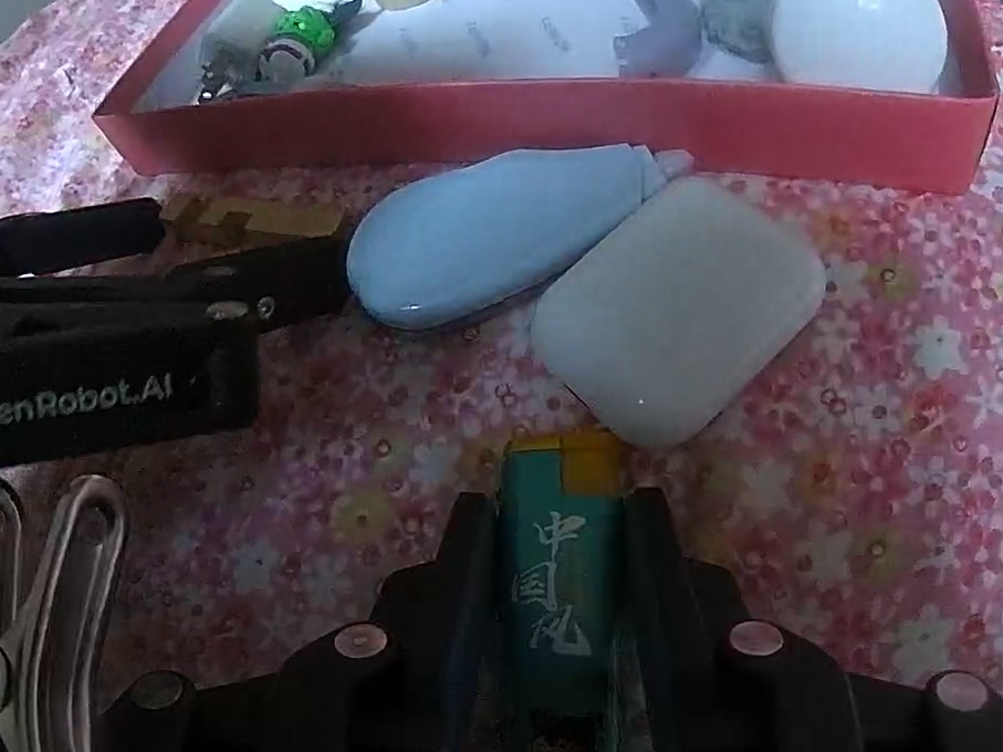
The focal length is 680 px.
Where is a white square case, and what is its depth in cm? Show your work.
Location: (677, 309)
Endpoints: (607, 235), (752, 380)
Span in pixels = sqrt((752 - 607)^2 + (380 - 235)^2) = 205 px
True span ≈ 4.2 cm
Depth = focal length * true span / span in pixels = 680 * 4.2 / 205 = 13.9 cm
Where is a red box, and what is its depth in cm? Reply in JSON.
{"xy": [566, 126], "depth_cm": 16.0}
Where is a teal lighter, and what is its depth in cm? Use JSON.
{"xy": [561, 613], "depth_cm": 10.3}
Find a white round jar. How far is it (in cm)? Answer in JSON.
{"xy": [859, 32], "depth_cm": 12.9}
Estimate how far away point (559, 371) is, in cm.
13.6
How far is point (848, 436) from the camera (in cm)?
12.7
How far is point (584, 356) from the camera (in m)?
0.133
